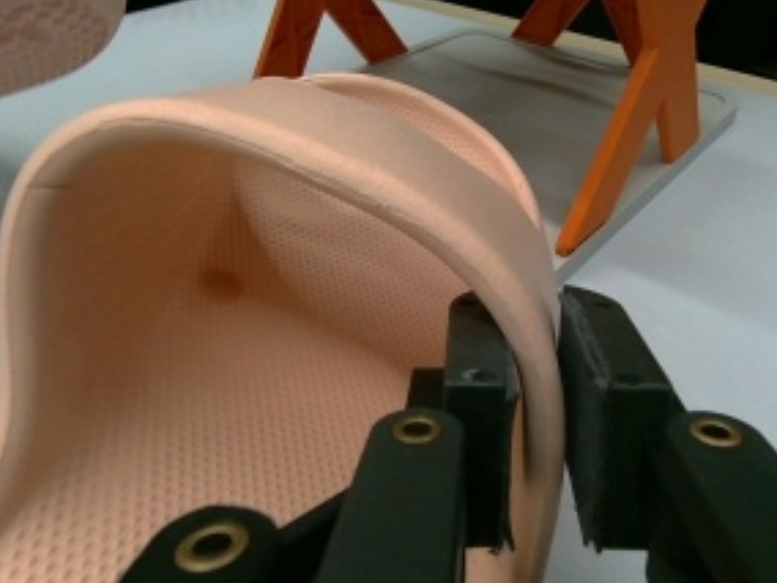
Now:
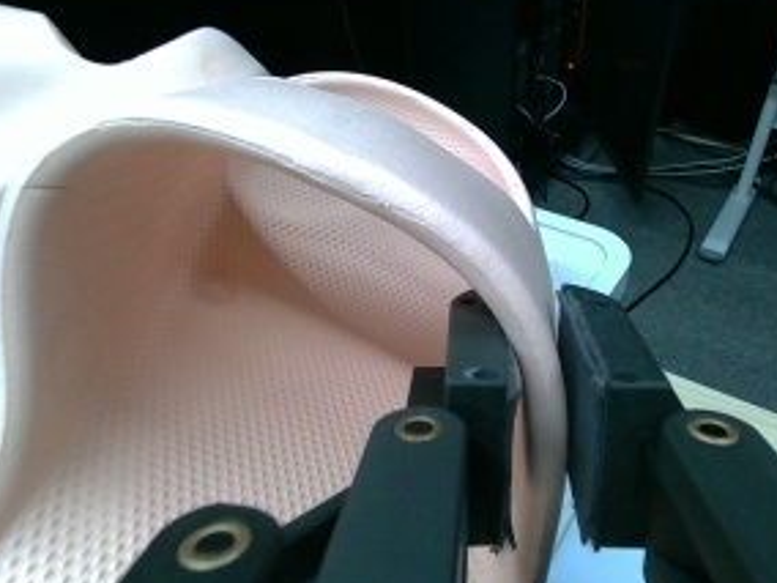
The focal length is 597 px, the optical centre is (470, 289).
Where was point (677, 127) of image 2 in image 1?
[774, 67]
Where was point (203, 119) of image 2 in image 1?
moved
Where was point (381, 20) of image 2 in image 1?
out of view
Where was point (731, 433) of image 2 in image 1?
on the gripper
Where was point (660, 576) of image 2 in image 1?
on the gripper
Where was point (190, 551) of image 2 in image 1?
on the gripper
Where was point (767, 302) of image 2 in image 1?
out of view
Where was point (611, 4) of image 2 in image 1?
out of view
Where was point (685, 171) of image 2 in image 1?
out of view
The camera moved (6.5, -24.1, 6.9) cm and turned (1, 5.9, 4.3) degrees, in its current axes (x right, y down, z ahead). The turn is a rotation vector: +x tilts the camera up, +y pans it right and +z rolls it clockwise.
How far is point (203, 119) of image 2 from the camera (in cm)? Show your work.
Same point in image 1: it moved, so can't triangulate
Depth by eye: about 8.2 cm
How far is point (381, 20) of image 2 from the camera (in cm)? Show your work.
Same point in image 1: out of view, so can't triangulate
Depth by eye: about 146.9 cm
